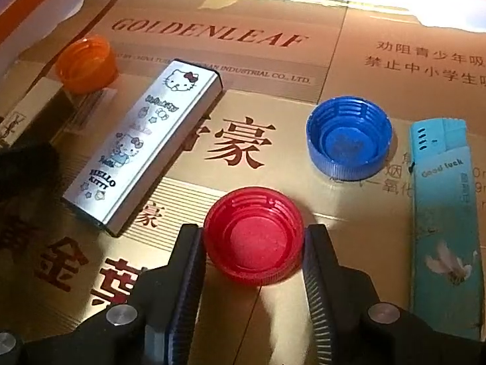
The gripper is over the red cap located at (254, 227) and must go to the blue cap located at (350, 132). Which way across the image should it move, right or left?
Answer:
right
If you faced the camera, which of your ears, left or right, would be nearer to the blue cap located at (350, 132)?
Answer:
left
